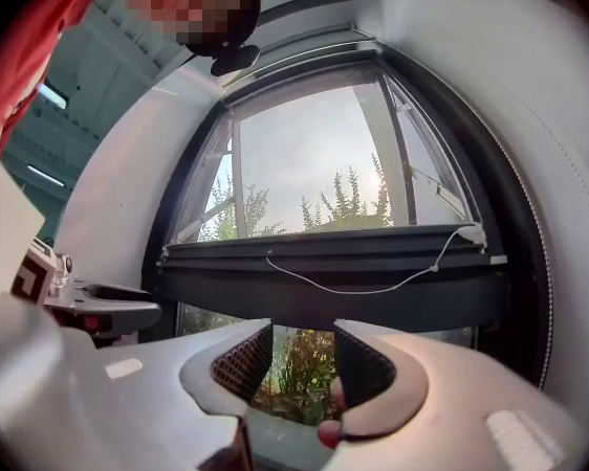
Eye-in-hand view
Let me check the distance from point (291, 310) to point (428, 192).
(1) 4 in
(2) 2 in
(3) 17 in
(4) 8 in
(3) 17 in
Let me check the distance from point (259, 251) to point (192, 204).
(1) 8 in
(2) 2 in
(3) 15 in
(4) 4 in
(3) 15 in
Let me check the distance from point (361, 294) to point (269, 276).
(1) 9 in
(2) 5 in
(2) 5 in
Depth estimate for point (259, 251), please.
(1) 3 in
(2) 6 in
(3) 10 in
(3) 10 in
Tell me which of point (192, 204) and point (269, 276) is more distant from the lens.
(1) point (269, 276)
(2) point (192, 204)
(2) point (192, 204)
